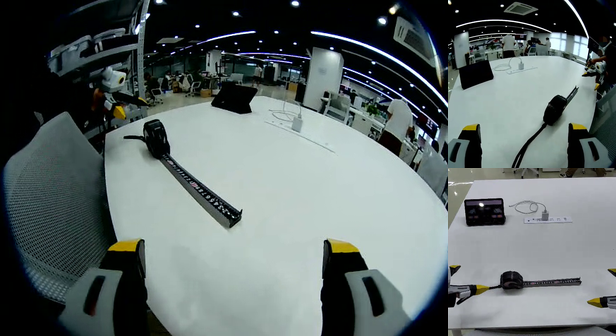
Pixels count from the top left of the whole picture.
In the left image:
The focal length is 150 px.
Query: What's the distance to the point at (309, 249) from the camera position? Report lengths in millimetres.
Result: 165
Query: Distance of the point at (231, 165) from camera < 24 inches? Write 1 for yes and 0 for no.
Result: 1
